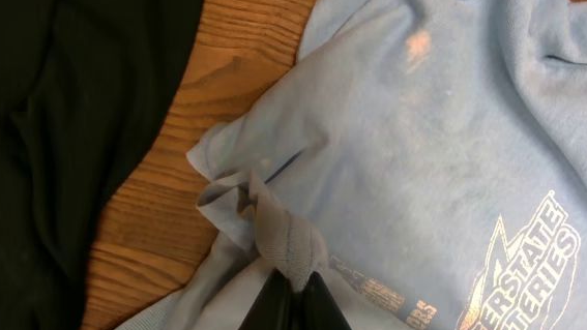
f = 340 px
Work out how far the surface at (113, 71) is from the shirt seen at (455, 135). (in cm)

About 18.5 centimeters apart.

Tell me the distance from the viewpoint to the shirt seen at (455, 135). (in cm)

About 18.4 centimeters from the camera.

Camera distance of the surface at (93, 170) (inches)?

The depth is 6.8 inches.

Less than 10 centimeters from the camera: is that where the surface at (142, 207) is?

No

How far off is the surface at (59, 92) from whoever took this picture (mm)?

172 millimeters from the camera.

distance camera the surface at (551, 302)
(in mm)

Depth: 189 millimeters.

